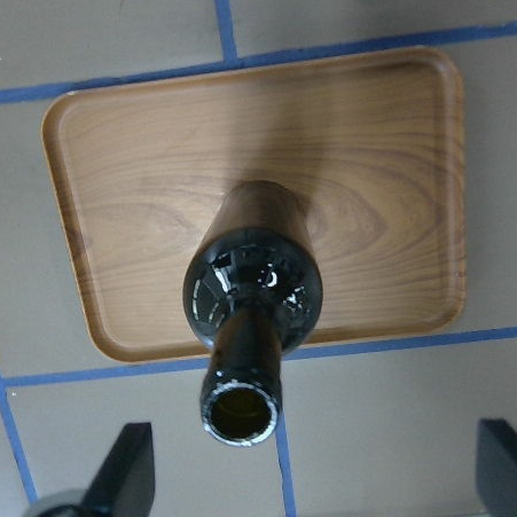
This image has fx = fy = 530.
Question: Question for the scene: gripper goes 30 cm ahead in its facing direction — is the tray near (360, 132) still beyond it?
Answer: no

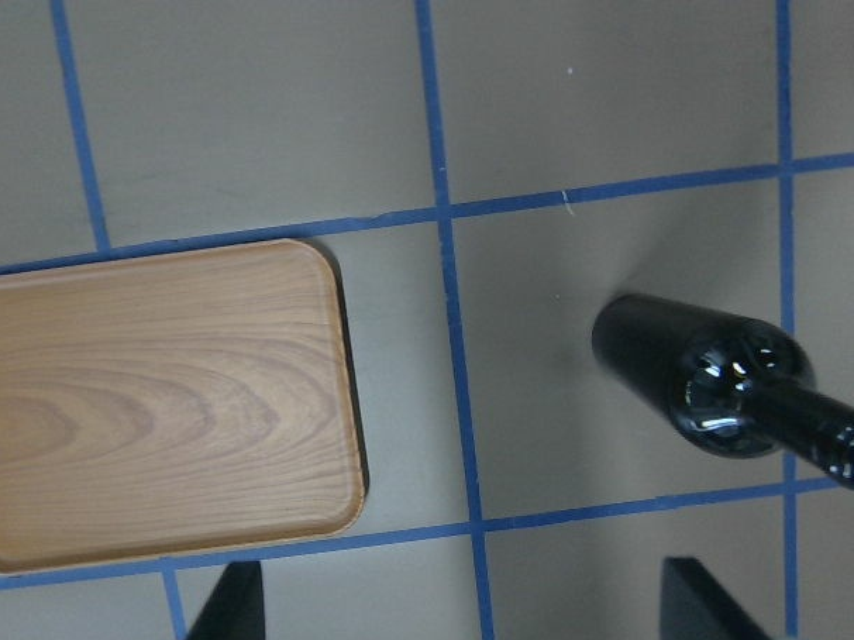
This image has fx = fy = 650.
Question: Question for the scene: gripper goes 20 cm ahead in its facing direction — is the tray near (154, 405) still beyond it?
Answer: yes

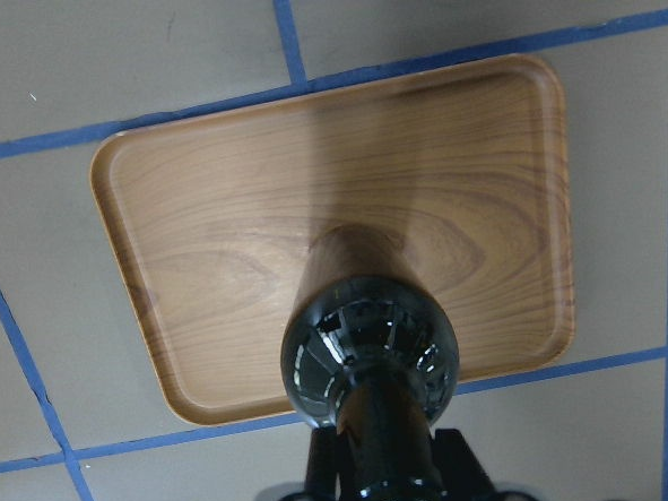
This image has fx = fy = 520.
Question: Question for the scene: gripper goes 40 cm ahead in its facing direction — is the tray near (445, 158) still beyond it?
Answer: no

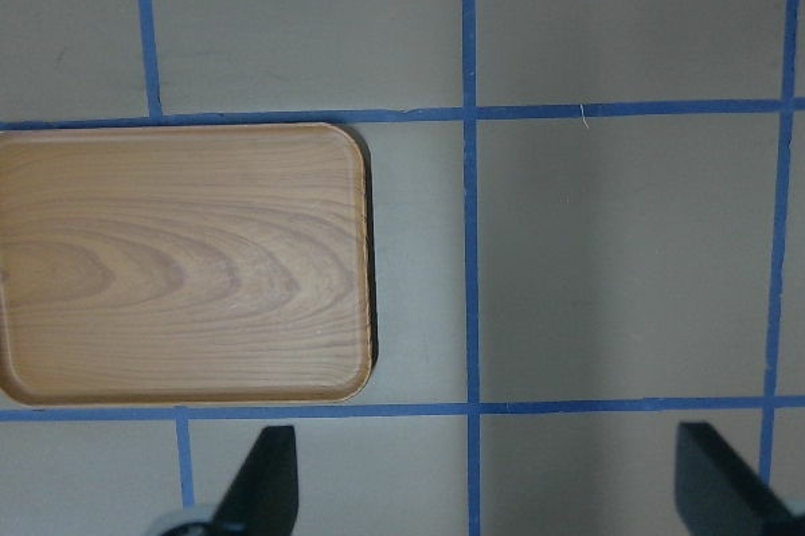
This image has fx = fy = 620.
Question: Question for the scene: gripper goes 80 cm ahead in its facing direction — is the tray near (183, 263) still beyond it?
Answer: no

